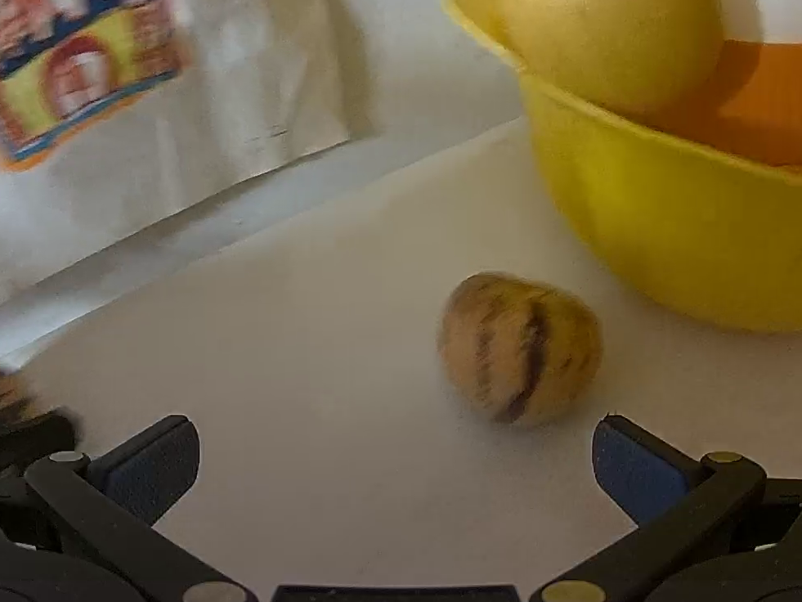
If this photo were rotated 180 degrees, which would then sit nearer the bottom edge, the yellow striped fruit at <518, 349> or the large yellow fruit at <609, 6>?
The large yellow fruit.
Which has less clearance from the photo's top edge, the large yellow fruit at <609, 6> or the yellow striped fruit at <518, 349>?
The large yellow fruit.
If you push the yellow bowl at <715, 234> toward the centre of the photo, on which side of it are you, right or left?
Right.
